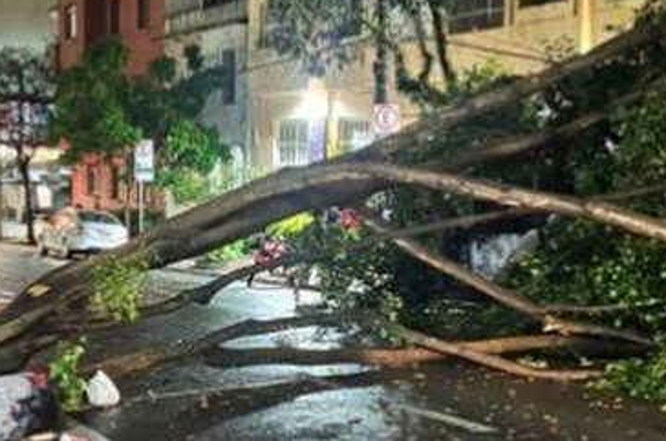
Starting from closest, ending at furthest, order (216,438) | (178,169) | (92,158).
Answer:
(216,438)
(178,169)
(92,158)

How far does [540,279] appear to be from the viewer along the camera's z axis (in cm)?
1233

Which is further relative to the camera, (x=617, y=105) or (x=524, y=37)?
(x=524, y=37)

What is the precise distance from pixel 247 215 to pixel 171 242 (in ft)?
2.85

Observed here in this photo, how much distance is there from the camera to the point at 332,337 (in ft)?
45.5

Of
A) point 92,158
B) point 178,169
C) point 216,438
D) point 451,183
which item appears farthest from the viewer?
point 92,158

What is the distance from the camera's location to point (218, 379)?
36.6ft

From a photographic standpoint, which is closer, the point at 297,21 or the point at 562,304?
the point at 562,304

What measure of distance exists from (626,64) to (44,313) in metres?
7.10

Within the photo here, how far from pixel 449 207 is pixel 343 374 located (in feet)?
9.94

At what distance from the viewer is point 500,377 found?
37.0 ft

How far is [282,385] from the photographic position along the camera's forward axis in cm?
1074

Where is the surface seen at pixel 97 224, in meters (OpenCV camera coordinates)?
(-7.03, 0.11, 31.77)

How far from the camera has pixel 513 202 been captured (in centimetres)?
1029

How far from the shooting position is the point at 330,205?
38.4 ft

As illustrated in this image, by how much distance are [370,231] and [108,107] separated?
2377 cm

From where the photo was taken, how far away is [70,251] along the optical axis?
31.5m

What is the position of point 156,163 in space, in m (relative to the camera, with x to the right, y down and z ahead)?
(-5.72, -1.82, 34.62)

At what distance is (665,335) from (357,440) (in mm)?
3625

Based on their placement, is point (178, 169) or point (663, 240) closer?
point (663, 240)

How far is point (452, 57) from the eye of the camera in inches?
987

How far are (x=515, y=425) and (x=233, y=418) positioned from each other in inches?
95.1

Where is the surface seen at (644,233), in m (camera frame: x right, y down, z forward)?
(2.72, 0.12, 9.58)
